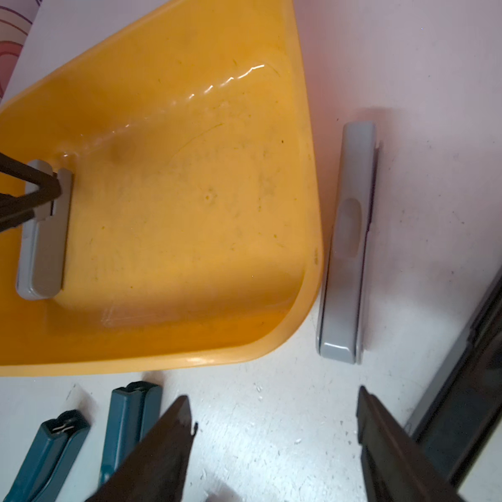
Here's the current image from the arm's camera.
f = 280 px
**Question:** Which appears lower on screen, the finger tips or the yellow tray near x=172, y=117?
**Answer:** the finger tips

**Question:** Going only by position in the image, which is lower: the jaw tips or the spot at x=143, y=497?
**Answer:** the spot at x=143, y=497

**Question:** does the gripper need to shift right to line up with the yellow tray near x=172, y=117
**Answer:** no

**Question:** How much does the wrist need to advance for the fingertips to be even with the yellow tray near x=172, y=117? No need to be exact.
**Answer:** 26 cm

